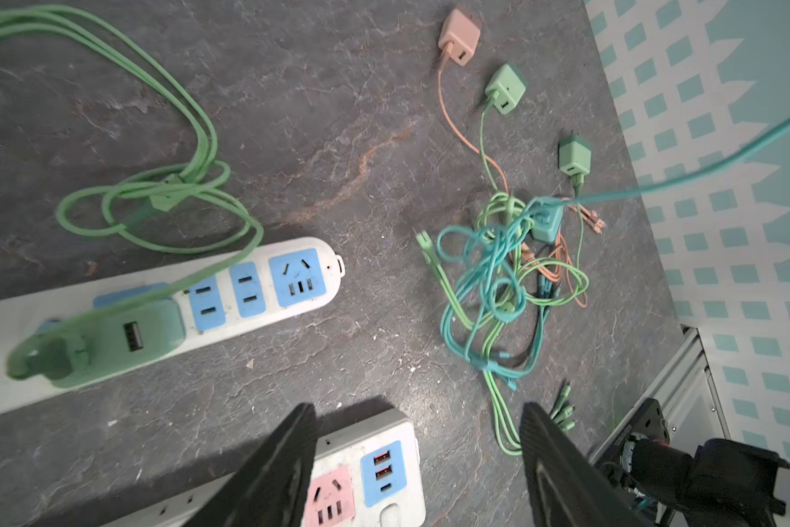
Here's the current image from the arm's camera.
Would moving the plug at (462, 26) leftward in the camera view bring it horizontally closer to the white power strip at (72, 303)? yes
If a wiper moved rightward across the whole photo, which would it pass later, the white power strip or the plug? the plug
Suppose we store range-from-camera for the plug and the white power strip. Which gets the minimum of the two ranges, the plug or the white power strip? the white power strip
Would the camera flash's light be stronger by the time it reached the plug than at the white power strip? no
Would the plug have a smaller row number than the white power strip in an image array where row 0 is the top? yes
